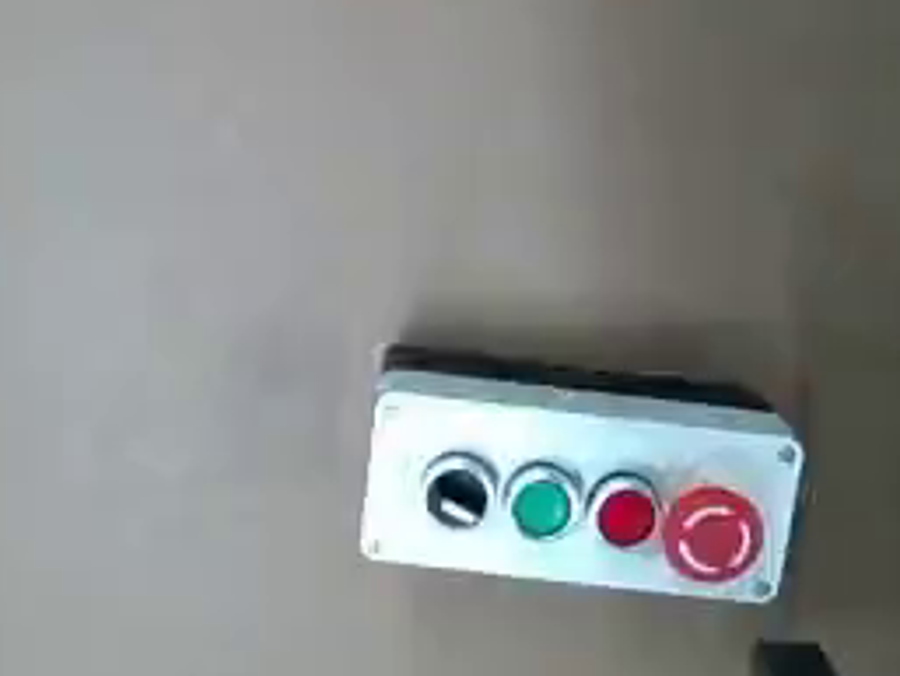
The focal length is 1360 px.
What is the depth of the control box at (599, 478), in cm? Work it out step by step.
Physical size ≈ 17.1 cm
Opposite edges: (373, 453), (801, 501)
Apparent size = √((801 − 373)² + (501 − 453)²) = 431 px
Distance from the camera = focal length × physical size / apparent size = 1360 × 17.1 / 431 = 54.0 cm
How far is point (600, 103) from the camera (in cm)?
57.9
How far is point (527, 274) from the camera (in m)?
0.592
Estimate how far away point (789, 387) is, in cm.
60.2
